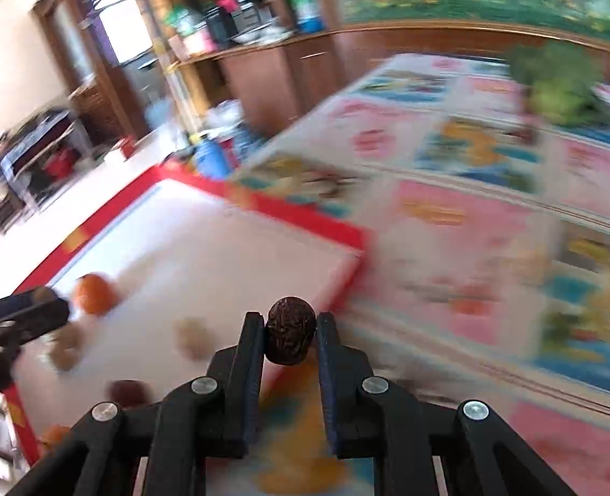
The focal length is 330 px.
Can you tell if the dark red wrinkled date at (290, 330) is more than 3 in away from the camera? yes
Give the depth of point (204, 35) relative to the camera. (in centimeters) 138.9 cm
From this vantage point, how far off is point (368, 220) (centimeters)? 26.1 cm
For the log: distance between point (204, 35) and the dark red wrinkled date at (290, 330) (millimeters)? 1761 mm
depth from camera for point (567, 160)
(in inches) 9.8 in
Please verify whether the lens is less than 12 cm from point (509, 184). no
